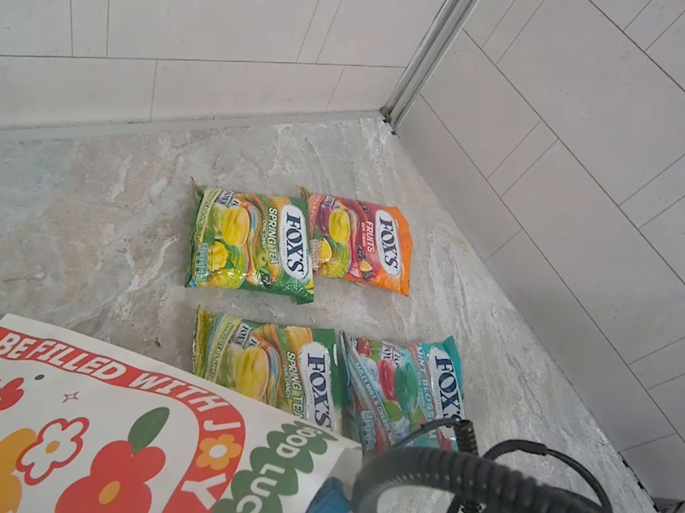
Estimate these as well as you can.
**Question:** Let me check the distance from the spot at pixel (313,11) to the spot at pixel (584,225).
(A) 21.8 centimetres
(B) 47.7 centimetres
**Answer:** (B) 47.7 centimetres

**Question:** Of the spot at pixel (313,11) and the spot at pixel (106,310), which sits deeper in the scene?
(A) the spot at pixel (106,310)
(B) the spot at pixel (313,11)
**Answer:** (B) the spot at pixel (313,11)

**Question:** Any idea how far the spot at pixel (254,171) is from the spot at pixel (37,444)?
(A) 45.9 centimetres
(B) 96.7 centimetres
**Answer:** (A) 45.9 centimetres

**Question:** What distance is the spot at pixel (332,277) from the camera at?
(A) 33.4 centimetres
(B) 58.8 centimetres
**Answer:** (B) 58.8 centimetres

**Question:** Which is the more faraway one, the spot at pixel (254,171) or the spot at pixel (37,444)?
(A) the spot at pixel (37,444)
(B) the spot at pixel (254,171)
**Answer:** (B) the spot at pixel (254,171)

**Question:** I need to know which of the spot at pixel (584,225) and the spot at pixel (130,348) is farther from the camera.
(A) the spot at pixel (130,348)
(B) the spot at pixel (584,225)
**Answer:** (B) the spot at pixel (584,225)

**Question:** Report the point-to-point distance between the spot at pixel (130,348) and the spot at pixel (106,310).
(A) 2.6 centimetres
(B) 0.9 centimetres
(C) 4.5 centimetres
(D) 1.5 centimetres
**Answer:** (C) 4.5 centimetres

